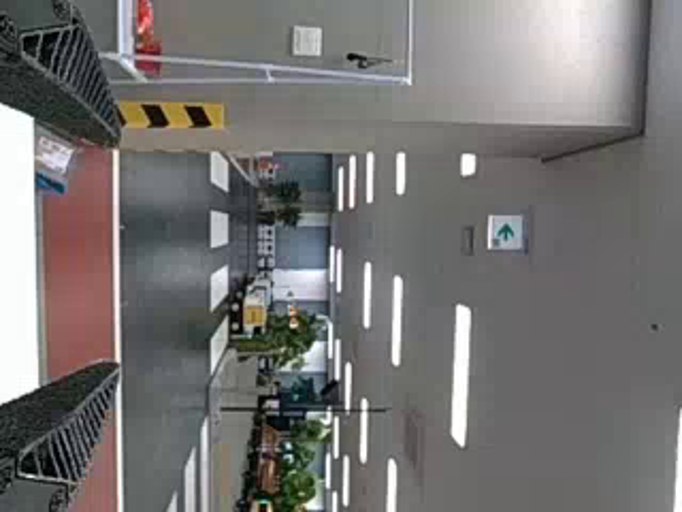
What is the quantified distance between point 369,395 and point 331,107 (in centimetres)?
736.1

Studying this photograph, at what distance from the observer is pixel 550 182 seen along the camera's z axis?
9.596 ft

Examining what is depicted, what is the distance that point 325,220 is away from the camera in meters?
12.01

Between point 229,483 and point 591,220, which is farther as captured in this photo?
point 229,483

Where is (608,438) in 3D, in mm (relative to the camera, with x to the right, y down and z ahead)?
(1325, 910, 2418)

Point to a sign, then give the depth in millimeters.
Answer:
(504,231), 3125 millimeters

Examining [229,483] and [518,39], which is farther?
[229,483]

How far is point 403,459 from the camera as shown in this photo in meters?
6.16

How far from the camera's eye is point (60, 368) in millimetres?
2125

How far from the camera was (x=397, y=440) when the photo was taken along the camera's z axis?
6.52m

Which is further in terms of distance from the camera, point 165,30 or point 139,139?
point 139,139

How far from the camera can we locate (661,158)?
2103 millimetres

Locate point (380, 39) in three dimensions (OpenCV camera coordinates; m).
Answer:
(0.168, -0.951, 2.039)

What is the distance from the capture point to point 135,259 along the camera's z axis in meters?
3.26

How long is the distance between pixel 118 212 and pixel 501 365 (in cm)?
293.5

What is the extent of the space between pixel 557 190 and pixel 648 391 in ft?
3.96

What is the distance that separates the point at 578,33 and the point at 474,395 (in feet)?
9.52

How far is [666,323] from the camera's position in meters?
2.07
